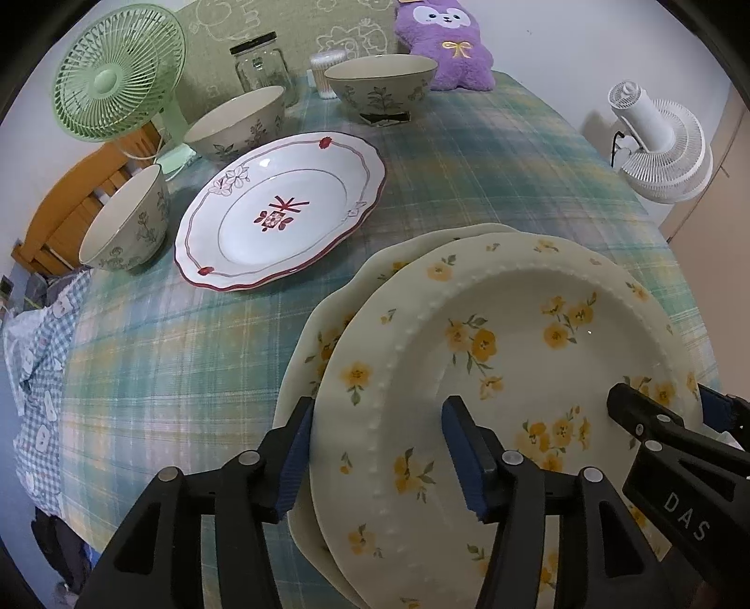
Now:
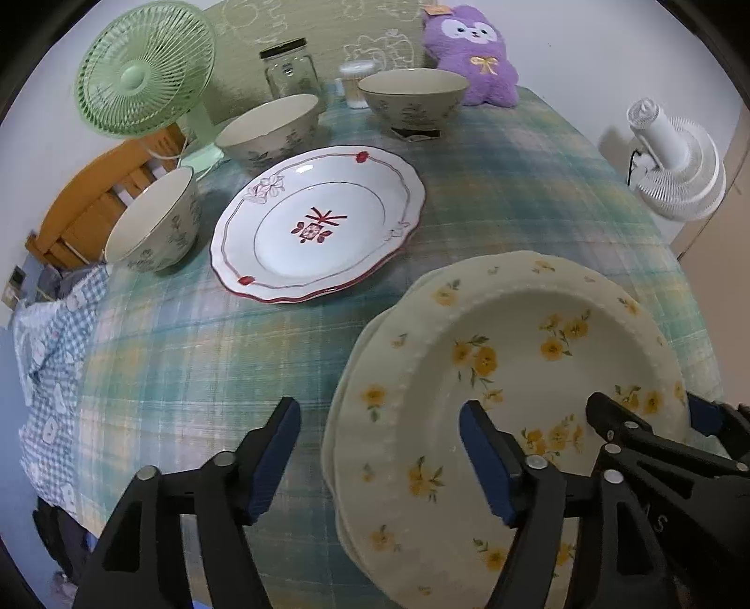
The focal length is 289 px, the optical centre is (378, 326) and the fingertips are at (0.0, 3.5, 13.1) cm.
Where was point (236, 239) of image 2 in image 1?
[200, 231]
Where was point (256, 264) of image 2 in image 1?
[218, 255]
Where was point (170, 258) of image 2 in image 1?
[140, 256]
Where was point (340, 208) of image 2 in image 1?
[302, 194]
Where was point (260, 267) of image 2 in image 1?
[223, 258]
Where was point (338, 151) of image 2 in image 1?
[302, 139]
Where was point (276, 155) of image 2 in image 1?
[242, 147]
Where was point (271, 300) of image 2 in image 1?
[227, 288]
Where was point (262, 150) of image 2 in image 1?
[227, 142]
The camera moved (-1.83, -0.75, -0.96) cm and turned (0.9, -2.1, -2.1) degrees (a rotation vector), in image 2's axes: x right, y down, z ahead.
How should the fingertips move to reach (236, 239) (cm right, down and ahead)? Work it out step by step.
Same point in image 1: (200, 231)
Lens distortion: too large to triangulate
Estimated depth ≈ 21.4 cm
Right of the camera ≈ -11.9 cm
Down from the camera ≈ -7.4 cm
Offset = (right, down, depth) - fingertips = (-11.9, -7.4, 21.4) - (0.0, 3.5, 13.1) = (-11.9, -10.9, 8.3) cm
Between the fingers? no
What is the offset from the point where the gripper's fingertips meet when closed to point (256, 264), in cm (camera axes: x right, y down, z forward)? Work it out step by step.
Same point in image 1: (218, 255)
Lens distortion: too large to triangulate
Estimated depth ≈ 20.9 cm
Right of the camera ≈ -9.6 cm
Down from the camera ≈ -4.9 cm
Offset = (right, down, depth) - fingertips = (-9.6, -4.9, 20.9) - (0.0, 3.5, 13.1) = (-9.6, -8.4, 7.8) cm
Between the fingers? no
